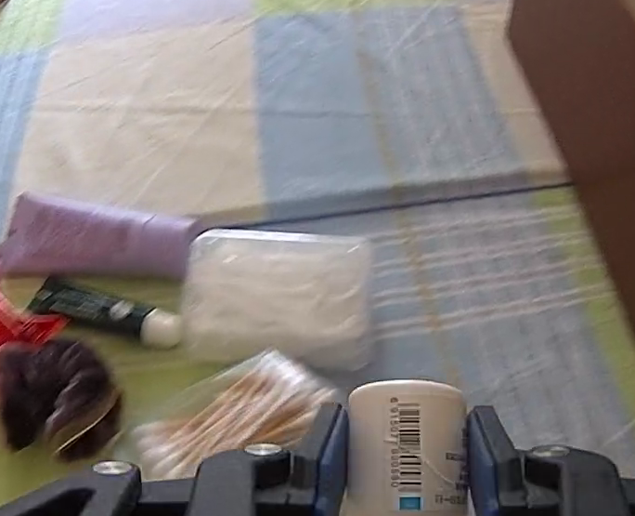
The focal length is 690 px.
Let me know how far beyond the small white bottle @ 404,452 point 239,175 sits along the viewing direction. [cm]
24.3 centimetres

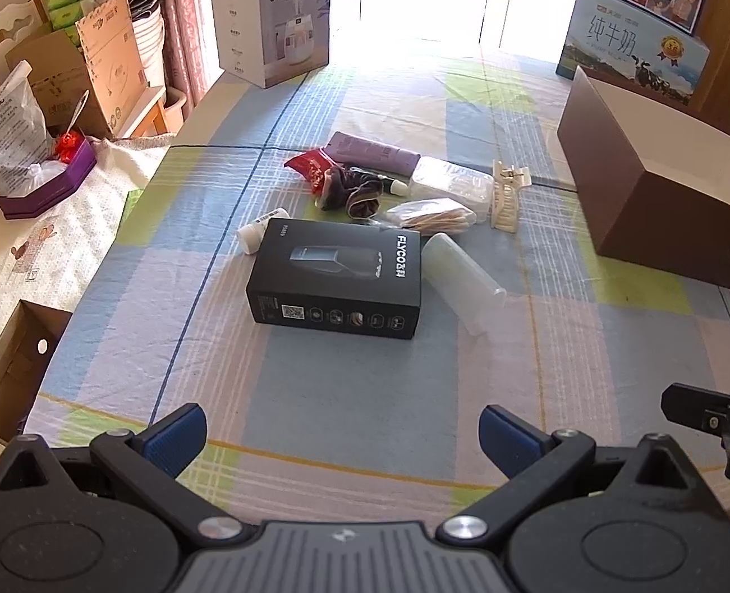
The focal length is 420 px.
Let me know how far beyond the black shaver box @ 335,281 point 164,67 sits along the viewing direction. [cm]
110.0 centimetres

